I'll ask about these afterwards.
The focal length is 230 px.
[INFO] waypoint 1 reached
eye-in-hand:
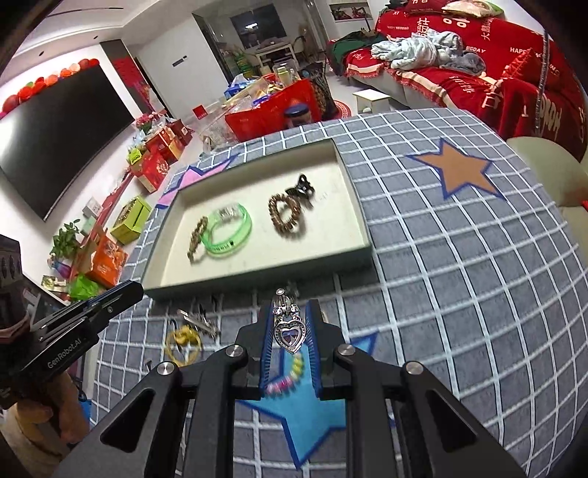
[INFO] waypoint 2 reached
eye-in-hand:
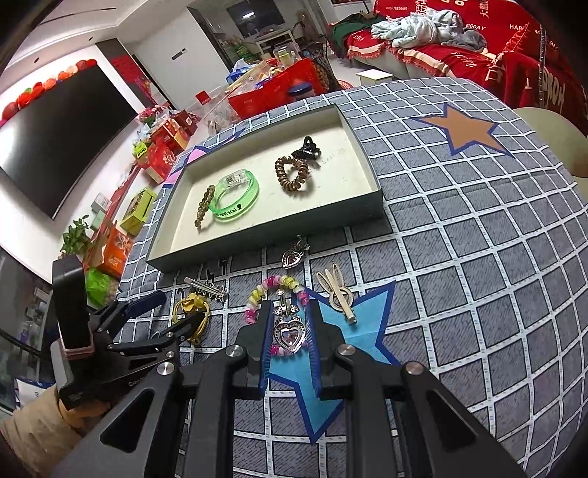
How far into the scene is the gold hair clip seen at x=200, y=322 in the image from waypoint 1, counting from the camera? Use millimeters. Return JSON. {"estimate_mm": 232}
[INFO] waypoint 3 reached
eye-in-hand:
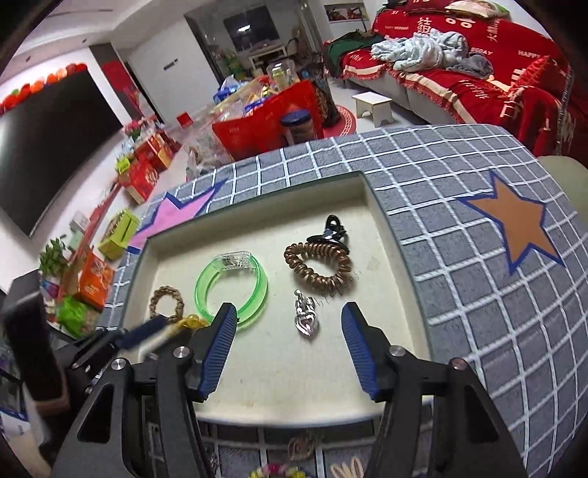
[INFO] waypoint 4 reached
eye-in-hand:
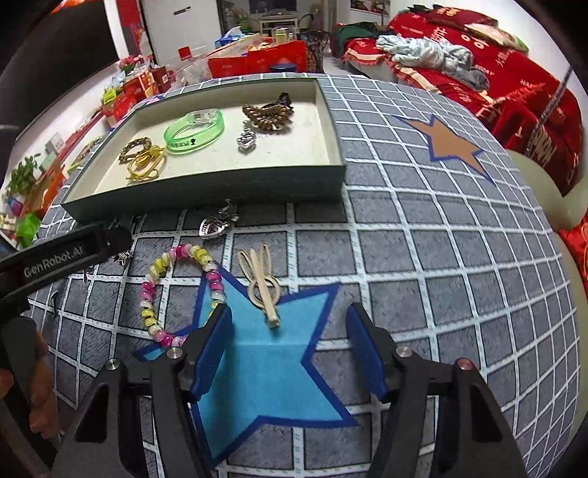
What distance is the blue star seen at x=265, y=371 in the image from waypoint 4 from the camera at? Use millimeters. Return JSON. {"estimate_mm": 111}
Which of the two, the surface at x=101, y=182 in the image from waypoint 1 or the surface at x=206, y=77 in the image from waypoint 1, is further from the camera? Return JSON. {"estimate": "surface at x=206, y=77 in the image from waypoint 1"}
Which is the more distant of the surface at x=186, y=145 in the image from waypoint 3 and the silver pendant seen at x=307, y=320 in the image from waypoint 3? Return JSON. {"estimate": "surface at x=186, y=145 in the image from waypoint 3"}
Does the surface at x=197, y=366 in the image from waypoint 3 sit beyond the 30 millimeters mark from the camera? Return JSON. {"estimate": true}
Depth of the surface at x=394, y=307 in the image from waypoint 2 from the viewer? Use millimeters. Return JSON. {"estimate_mm": 155}
